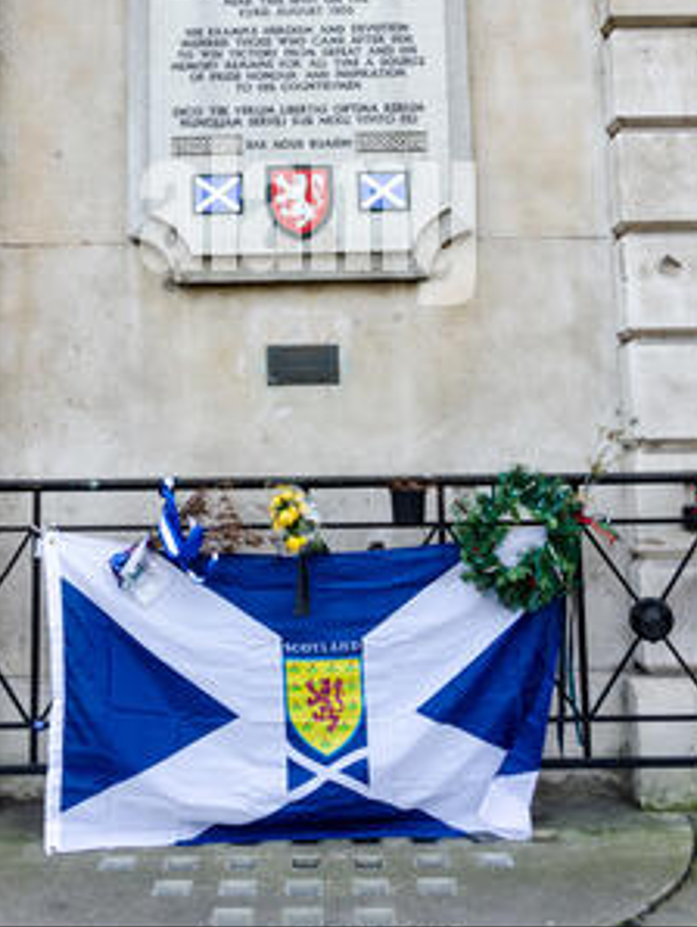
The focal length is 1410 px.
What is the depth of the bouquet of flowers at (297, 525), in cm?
654.7
